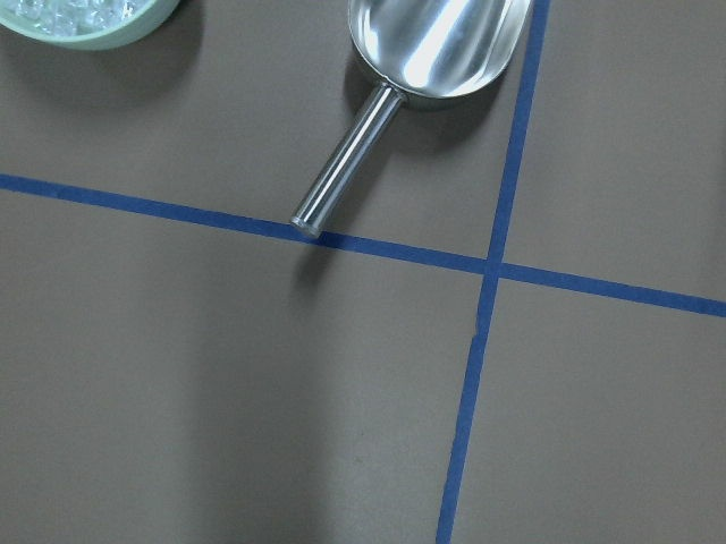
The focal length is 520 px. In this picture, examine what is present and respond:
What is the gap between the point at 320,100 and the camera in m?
0.34

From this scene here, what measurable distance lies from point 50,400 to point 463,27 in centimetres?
35.2

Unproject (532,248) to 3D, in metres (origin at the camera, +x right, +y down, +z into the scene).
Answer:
(0.107, -0.014, 0.334)

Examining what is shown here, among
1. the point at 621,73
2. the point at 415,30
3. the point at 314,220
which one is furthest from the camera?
the point at 621,73

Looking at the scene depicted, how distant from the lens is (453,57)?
12.17 inches

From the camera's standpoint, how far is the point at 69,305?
1.121 feet

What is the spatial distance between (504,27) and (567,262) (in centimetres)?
14.8

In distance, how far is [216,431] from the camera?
0.34m

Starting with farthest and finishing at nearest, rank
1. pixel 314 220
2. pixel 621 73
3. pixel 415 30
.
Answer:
pixel 621 73 → pixel 415 30 → pixel 314 220

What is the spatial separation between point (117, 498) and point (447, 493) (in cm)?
21.6

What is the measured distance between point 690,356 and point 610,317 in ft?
0.18

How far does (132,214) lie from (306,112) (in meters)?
0.13

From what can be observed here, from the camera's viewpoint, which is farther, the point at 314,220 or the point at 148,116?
the point at 148,116

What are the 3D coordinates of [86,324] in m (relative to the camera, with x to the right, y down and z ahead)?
(-0.181, 0.036, 0.342)

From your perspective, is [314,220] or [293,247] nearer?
[314,220]

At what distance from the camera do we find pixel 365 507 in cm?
33.9

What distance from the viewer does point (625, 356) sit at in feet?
1.10

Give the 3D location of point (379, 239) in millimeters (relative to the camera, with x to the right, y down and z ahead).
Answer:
(10, -20, 337)

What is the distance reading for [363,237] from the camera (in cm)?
33.7

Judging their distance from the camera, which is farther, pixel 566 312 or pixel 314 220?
pixel 566 312

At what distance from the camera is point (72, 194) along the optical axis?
34.0 cm

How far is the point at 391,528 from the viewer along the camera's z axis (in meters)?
0.34

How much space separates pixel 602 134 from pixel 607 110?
0.01 meters
